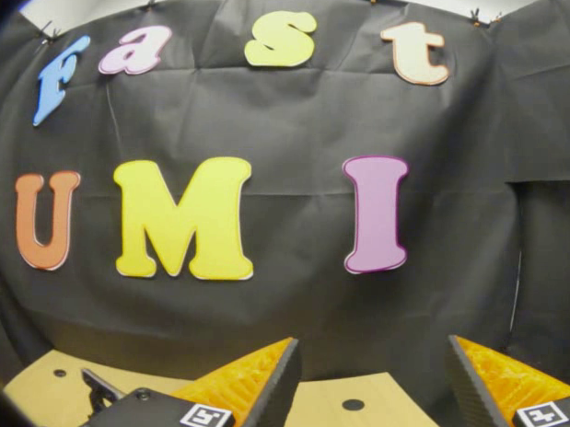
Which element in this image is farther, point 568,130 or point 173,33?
point 173,33

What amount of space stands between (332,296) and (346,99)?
2.023ft

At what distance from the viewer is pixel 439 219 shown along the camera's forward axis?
29.44 inches

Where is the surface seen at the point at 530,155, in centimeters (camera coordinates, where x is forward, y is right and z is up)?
(64.5, 71.7, 21.2)

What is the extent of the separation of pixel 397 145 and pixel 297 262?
1.468ft

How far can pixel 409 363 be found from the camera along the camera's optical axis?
0.72 meters

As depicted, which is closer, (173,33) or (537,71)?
(537,71)

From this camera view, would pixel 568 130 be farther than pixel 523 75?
No

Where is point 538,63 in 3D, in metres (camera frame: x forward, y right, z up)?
(0.567, 0.746, 0.576)

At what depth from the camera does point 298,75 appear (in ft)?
2.55

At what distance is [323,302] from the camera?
73.5cm

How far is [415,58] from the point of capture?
78.7cm

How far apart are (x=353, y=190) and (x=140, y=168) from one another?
583 millimetres

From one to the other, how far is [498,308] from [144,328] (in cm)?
108.3

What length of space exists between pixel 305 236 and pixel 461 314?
537mm

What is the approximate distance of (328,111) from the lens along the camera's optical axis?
0.77m

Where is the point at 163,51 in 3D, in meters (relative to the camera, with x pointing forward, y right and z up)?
(0.780, -0.449, 0.583)

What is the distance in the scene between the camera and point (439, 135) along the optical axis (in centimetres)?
75.6

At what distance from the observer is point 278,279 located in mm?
725

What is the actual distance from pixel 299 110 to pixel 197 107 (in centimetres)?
28.8

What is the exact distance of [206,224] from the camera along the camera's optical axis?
0.73 meters
